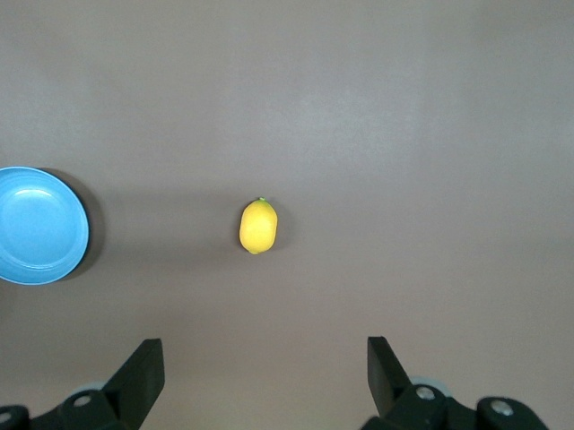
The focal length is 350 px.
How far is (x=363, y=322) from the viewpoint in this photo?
2.099ft

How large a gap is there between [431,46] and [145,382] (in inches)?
24.28

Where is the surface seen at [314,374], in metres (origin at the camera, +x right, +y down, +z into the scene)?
(0.047, 0.300, 0.654)

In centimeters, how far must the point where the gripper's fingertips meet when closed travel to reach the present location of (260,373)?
54.3

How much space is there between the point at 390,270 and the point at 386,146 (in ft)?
0.72

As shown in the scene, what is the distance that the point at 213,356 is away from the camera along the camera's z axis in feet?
2.11

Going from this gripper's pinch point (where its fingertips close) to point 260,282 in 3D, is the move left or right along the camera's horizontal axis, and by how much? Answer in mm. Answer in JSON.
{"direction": "left", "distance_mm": 41}

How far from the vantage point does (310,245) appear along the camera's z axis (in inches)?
24.11

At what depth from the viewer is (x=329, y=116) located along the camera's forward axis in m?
0.57

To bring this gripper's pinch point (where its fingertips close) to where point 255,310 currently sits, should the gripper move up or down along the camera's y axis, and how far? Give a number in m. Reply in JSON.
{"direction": "down", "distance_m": 0.111}

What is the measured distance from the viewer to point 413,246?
0.62m

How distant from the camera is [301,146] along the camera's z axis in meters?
0.58

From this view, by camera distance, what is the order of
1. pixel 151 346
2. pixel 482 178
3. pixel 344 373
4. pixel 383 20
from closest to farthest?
pixel 151 346 → pixel 383 20 → pixel 482 178 → pixel 344 373

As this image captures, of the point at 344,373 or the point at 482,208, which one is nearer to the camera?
the point at 482,208

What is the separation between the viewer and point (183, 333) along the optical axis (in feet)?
2.08

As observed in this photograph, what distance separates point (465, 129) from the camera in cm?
58.4

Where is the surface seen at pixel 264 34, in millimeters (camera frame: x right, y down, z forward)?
(-40, -290, 549)

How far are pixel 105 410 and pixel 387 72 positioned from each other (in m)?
0.59

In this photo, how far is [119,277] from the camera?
612mm

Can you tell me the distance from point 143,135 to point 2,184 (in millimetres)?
243

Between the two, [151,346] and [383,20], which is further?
[383,20]

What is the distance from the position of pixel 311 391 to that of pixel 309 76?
1.877 feet

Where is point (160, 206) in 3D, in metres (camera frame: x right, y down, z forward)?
(-0.219, -0.017, 0.593)

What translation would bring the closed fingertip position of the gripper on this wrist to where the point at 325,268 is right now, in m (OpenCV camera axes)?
(0.075, 0.033, 0.456)

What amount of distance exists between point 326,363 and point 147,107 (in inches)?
21.74

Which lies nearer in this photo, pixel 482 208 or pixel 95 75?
pixel 95 75

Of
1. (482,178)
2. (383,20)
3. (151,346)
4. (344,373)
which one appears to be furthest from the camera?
(344,373)
